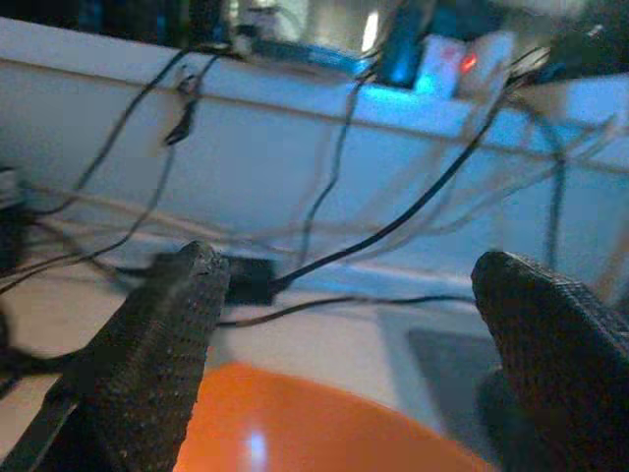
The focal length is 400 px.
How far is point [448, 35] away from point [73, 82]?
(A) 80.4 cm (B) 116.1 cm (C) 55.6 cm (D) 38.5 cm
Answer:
D
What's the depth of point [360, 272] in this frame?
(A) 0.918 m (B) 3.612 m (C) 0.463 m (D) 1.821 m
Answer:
C
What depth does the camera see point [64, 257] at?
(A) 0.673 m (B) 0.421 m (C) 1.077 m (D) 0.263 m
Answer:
B
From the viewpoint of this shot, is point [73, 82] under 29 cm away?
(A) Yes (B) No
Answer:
B
